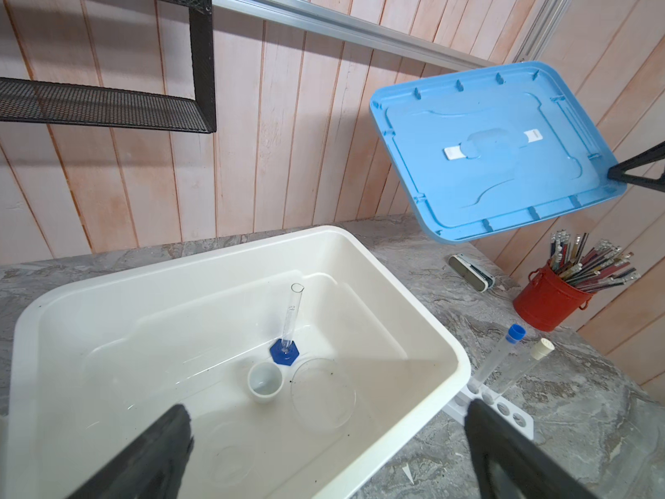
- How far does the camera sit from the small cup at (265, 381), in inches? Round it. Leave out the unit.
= 14
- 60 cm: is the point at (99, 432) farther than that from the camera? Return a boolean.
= False
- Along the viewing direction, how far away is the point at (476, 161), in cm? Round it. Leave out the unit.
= 40
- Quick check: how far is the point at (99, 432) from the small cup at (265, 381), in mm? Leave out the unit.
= 170
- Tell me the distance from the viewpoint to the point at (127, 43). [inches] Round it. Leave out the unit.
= 14
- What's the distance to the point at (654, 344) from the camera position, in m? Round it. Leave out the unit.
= 0.58
